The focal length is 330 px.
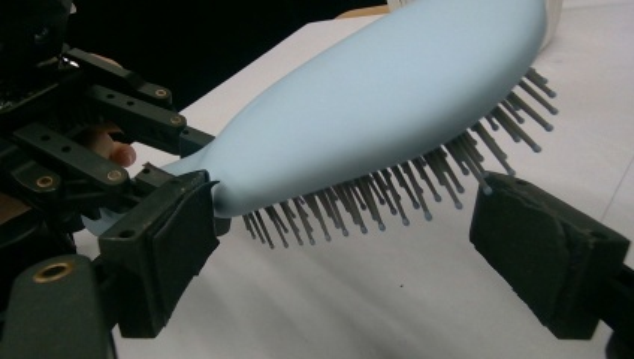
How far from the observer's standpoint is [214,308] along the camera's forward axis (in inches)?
7.45

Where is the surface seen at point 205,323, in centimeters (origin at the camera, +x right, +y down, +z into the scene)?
(-6.3, 8.2, 18.4)

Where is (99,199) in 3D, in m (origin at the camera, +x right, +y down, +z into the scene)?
(-0.085, 0.008, 0.127)

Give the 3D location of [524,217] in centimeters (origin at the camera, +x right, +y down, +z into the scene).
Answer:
(4.9, 0.9, 7.6)

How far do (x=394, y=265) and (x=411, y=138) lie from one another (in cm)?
10.3

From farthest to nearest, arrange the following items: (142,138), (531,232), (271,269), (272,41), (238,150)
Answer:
1. (272,41)
2. (271,269)
3. (142,138)
4. (238,150)
5. (531,232)

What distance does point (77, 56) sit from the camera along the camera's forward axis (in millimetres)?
159

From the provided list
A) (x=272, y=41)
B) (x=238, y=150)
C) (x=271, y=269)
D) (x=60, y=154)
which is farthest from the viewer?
(x=272, y=41)

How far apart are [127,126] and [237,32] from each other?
116.3cm

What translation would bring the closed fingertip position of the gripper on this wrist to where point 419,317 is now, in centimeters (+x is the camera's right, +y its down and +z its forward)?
(3.7, 5.5, 3.1)

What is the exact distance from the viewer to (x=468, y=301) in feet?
0.46

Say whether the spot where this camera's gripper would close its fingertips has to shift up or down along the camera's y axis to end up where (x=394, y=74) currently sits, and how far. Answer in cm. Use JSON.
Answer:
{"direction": "up", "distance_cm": 3.3}

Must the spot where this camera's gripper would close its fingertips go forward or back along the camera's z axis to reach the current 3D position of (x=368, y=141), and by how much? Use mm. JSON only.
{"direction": "back", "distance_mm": 30}

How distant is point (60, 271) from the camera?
2.39 inches

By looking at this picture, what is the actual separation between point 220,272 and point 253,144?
0.14 metres

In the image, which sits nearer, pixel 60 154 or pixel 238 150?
pixel 238 150

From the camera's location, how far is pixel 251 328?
170 millimetres

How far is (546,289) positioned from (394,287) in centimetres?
9.2

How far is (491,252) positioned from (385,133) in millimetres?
45

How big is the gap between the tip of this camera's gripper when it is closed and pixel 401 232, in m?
0.08

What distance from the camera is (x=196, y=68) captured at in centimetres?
112.0

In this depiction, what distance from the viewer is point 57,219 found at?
0.413 feet

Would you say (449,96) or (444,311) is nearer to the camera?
(449,96)

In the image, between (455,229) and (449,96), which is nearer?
(449,96)

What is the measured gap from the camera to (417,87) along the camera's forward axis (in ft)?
0.26

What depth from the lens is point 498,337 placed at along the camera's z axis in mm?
126

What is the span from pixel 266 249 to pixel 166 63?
3.444ft
